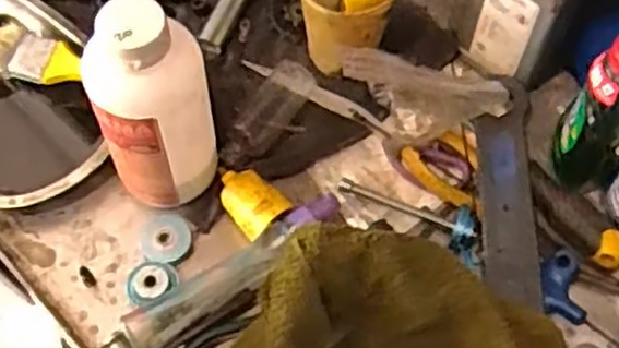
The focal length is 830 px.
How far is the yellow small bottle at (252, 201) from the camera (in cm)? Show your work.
Edge pixels: (224, 172), (271, 225)
True span ≈ 5.2 cm
Span in the image = √((271 - 224)² + (225 - 172)²) = 71 px
Depth = focal length · true span / span in the image = 830 · 5.2 / 71 = 60.8 cm
